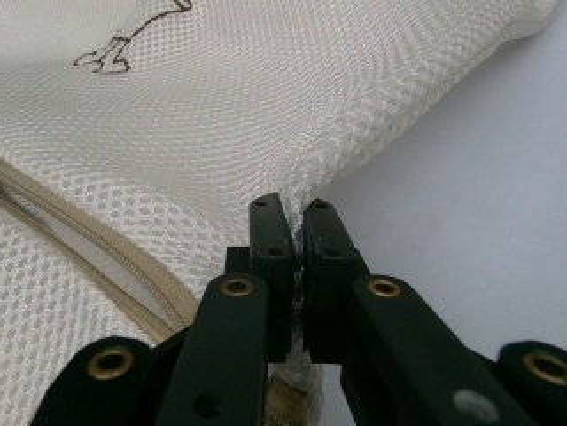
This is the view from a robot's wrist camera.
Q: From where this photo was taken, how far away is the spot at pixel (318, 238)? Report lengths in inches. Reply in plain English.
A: In this image, the depth of the spot at pixel (318, 238) is roughly 3.2 inches.
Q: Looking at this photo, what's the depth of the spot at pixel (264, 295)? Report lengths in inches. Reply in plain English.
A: The spot at pixel (264, 295) lies at roughly 2.6 inches from the camera.
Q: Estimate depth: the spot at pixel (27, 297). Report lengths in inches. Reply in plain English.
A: The depth at the spot at pixel (27, 297) is 3.7 inches.
